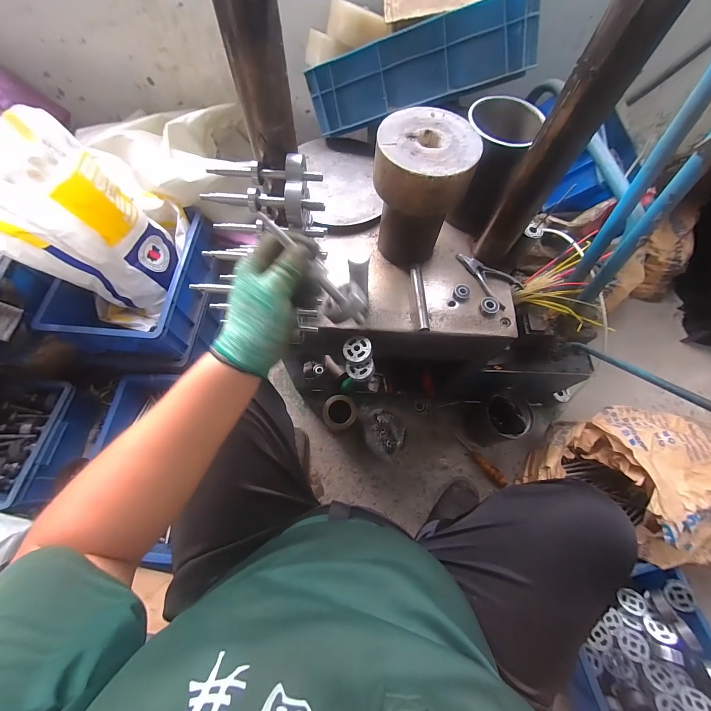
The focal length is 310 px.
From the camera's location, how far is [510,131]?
57.0 centimetres

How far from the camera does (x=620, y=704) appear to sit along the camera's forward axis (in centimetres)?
62.8

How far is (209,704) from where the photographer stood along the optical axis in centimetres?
17.4

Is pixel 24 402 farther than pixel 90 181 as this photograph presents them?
Yes

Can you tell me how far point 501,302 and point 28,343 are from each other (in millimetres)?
1019

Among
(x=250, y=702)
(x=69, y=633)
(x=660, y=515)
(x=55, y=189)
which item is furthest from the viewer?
(x=660, y=515)

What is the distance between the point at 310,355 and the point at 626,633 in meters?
0.974

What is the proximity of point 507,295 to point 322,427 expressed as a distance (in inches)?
24.09

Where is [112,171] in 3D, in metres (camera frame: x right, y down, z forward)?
(-0.588, -0.447, 0.758)

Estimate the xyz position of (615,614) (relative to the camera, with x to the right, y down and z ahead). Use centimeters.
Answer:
(57.8, 57.4, 69.4)

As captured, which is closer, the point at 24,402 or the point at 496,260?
the point at 496,260

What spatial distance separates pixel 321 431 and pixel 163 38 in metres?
1.112

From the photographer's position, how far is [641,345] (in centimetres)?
117.1

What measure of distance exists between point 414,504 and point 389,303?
1.906ft

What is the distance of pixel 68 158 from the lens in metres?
0.542

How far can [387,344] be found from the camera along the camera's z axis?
92.7 cm

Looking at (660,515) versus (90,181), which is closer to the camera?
(90,181)

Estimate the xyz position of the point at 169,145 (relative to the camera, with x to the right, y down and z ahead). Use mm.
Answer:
(-450, -512, 757)

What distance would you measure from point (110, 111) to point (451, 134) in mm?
1081

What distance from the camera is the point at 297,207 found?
0.403 meters

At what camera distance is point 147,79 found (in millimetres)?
846

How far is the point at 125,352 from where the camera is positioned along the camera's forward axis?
0.835 meters

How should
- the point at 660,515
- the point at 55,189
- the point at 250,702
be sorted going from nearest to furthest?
the point at 250,702
the point at 55,189
the point at 660,515
